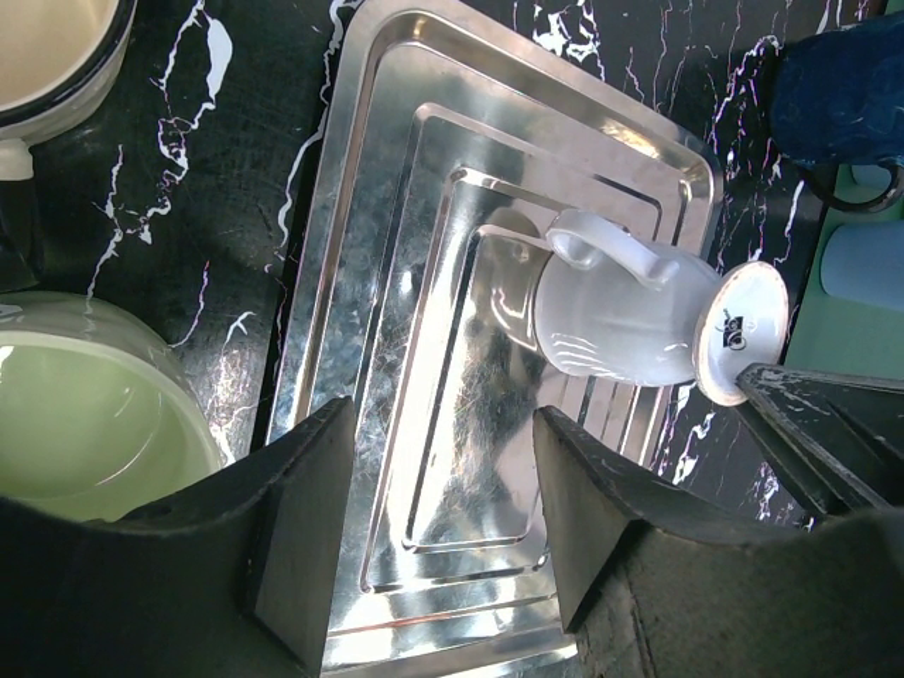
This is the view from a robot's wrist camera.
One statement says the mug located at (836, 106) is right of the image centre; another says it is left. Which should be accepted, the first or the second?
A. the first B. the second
A.
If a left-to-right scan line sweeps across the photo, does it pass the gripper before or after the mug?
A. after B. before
B.
